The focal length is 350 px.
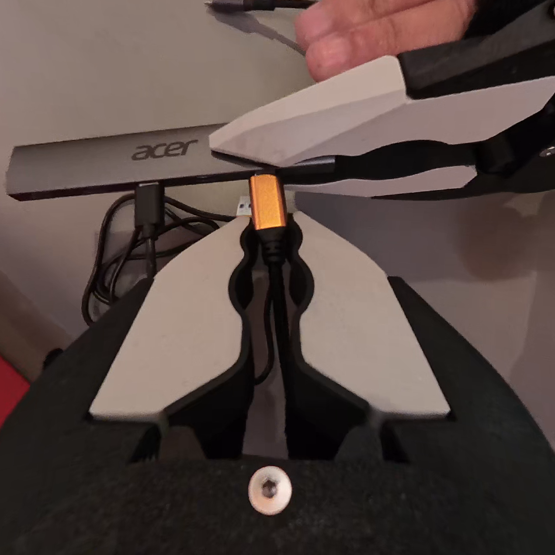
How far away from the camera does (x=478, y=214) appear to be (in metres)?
0.197

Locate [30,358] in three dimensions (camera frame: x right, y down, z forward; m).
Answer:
(-0.130, 0.040, 0.189)

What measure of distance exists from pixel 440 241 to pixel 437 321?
0.129 metres

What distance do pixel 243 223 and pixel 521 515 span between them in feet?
0.306

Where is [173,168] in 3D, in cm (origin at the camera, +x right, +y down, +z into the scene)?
(-3.7, -4.0, 12.1)

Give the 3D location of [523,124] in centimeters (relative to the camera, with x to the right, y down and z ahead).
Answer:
(8.6, -5.4, 11.9)

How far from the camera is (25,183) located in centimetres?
12.4

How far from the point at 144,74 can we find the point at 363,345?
0.659 feet

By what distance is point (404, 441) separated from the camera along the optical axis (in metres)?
0.062

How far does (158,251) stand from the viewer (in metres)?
0.192

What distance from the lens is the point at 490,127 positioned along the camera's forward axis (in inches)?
4.16

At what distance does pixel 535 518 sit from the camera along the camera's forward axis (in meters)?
0.054

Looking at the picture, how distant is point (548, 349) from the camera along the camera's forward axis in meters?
0.196

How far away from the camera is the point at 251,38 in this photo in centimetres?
19.5

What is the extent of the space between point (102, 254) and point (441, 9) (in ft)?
0.593

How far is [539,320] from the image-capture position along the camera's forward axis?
0.645 ft
